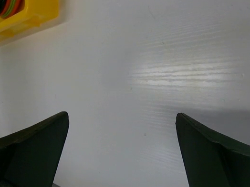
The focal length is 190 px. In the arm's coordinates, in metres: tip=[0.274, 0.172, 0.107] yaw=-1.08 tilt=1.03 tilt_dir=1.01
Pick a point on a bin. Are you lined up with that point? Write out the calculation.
Bin: at (39, 8)
Where the gripper would land if lowered straight down: (172, 107)
Offset right in the image: about -0.216 m
Offset up in the image: about 0.153 m
Image right, in the arm's axes = (cos(yaw), sin(yaw)) = (cos(-1.08), sin(-1.08)) = (0.471, -0.882)
Image up, in the arm's axes = (-sin(yaw), cos(yaw)) = (0.882, 0.471)
Move = offset right * image right + offset up * image up = -0.216 * (0.471, -0.882) + 0.153 * (0.882, 0.471) = (0.033, 0.263) m
New position = tip + move = (0.274, 0.172) + (0.033, 0.263) = (0.307, 0.435) m
Length of the move = sqrt(0.033^2 + 0.263^2) = 0.265 m
Lined up (within 0.02 m)? 0.265 >= 0.02, so no
